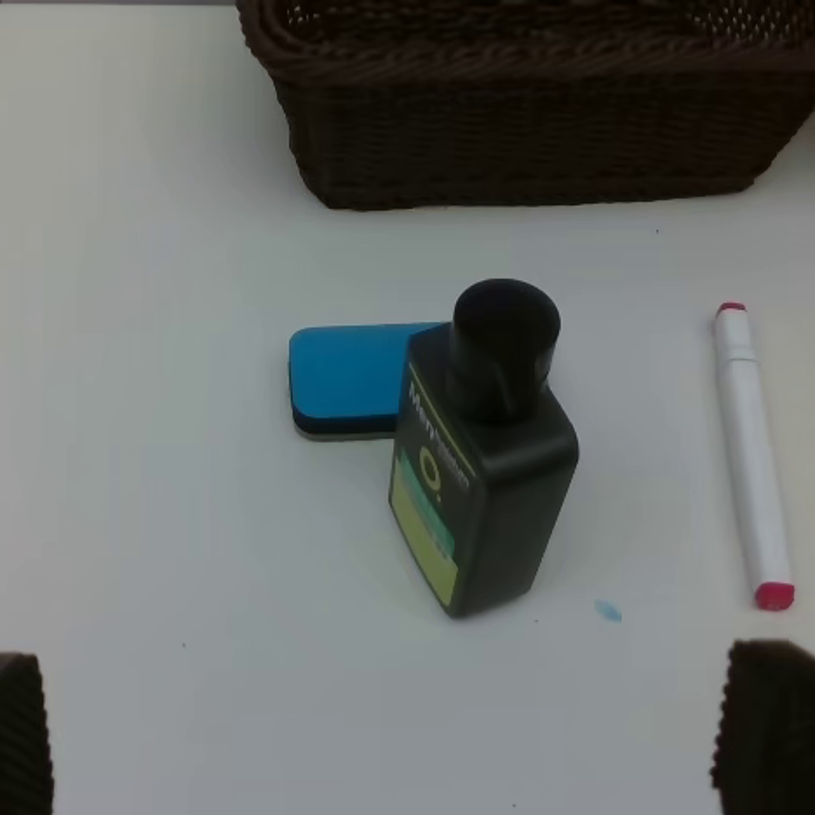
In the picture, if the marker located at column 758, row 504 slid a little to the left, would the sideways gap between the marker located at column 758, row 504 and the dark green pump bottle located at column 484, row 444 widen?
no
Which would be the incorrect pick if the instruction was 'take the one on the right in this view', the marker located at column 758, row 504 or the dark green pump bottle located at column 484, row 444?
the dark green pump bottle
